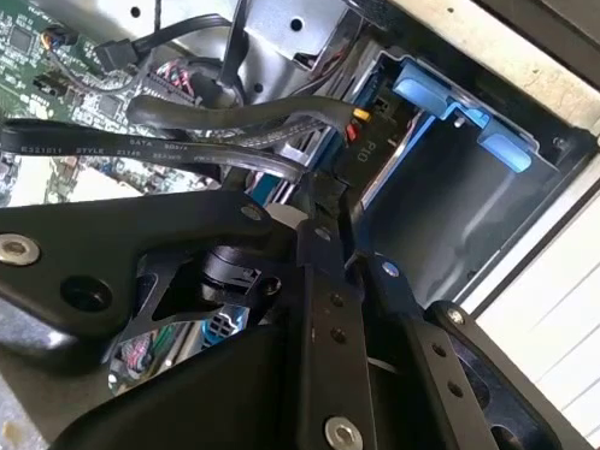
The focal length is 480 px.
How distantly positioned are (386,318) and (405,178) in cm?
19.3

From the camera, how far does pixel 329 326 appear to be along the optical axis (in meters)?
0.084

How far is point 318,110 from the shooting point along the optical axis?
0.478ft

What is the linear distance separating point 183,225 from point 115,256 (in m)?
0.019

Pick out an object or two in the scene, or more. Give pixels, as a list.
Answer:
- flat black disk wire (178, 148)

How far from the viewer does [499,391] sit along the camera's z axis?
0.321 feet

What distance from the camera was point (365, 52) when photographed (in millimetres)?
179

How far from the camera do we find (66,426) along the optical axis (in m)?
0.062

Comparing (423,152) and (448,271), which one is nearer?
(448,271)

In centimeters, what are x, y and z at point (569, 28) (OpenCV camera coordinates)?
(6.8, -5.0, 11.8)

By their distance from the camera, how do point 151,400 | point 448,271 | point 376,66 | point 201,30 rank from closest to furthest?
point 151,400, point 376,66, point 448,271, point 201,30

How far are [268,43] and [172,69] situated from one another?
10.1 centimetres

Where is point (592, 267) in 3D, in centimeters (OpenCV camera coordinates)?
(20.6, 3.0, 32.9)

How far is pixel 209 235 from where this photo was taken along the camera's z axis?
97 mm

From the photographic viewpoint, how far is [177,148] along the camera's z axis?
0.495 feet

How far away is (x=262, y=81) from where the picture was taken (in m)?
0.288

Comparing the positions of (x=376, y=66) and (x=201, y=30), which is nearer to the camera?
(x=376, y=66)

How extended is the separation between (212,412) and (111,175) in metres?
0.271
